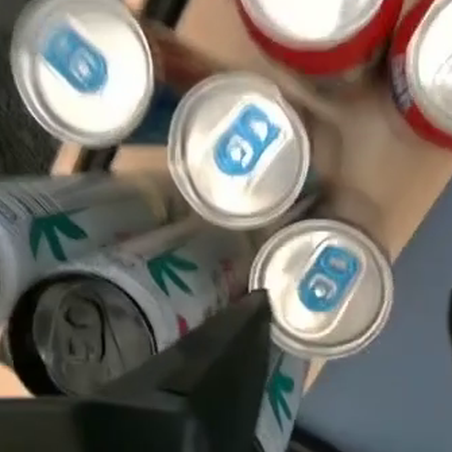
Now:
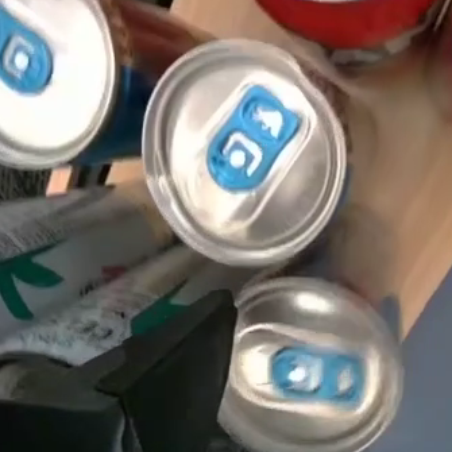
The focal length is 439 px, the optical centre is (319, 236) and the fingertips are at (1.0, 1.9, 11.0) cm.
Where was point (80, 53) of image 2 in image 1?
[127, 68]
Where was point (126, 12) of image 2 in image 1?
[159, 42]
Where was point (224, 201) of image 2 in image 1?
[225, 183]
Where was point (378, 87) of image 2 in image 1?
[345, 105]
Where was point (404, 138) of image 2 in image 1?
[364, 142]
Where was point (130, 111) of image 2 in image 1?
[158, 112]
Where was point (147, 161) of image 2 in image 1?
[170, 150]
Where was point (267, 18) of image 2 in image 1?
[256, 48]
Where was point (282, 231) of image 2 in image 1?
[265, 204]
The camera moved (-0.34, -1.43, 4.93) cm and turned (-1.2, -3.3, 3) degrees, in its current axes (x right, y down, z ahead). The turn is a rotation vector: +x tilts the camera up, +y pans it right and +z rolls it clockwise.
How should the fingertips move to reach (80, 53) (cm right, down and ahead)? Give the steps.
Match in image 1: (127, 68)
Lens distortion: small
Corrected for the turn = (127, 68) rotated by (1.2, 3.3, -3) degrees = (146, 71)
Parallax in x = 146 - 80 = 66 px
Pixels from centre = 146 - 319 = -173 px
Depth = (focal length · move right - pixels from centre · move ahead) / parallax = (439 · (-0.34) - (-173) · 4.93) / 66 = (-149.26 - (-852.89)) / 66 = 703.63 / 66 = 10.7 cm
Right of the camera = (x - centre x) · depth / focal length = (80 - 319) · 10.7 / 439 = -5.8 cm
Down from the camera = (y - centre y) · depth / focal length = (53 - 236) · 10.7 / 439 = -4.5 cm
From the fingertips = (right, down, depth) - fingertips = (-5.8, -4.5, 10.7) - (1.0, 1.9, 11.0) = (-6.8, -6.4, -0.3) cm
Between the fingers? no
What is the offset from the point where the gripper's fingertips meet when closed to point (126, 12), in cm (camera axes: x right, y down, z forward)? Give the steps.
Match in image 1: (159, 42)
Lens distortion: small
Corrected for the turn = (159, 42) rotated by (1.2, 3.3, -3) degrees = (176, 43)
Parallax in x = 176 - 126 = 50 px
Pixels from centre = 176 - 319 = -143 px
Depth = (focal length · move right - pixels from centre · move ahead) / parallax = (439 · (-0.34) - (-143) · 4.93) / 50 = (-149.26 - (-704.99)) / 50 = 555.73 / 50 = 11.1 cm
Right of the camera = (x - centre x) · depth / focal length = (126 - 319) · 11.1 / 439 = -4.9 cm
Down from the camera = (y - centre y) · depth / focal length = (12 - 236) · 11.1 / 439 = -5.7 cm
From the fingertips = (right, down, depth) - fingertips = (-4.9, -5.7, 11.1) - (1.0, 1.9, 11.0) = (-5.9, -7.6, 0.1) cm
Between the fingers? no
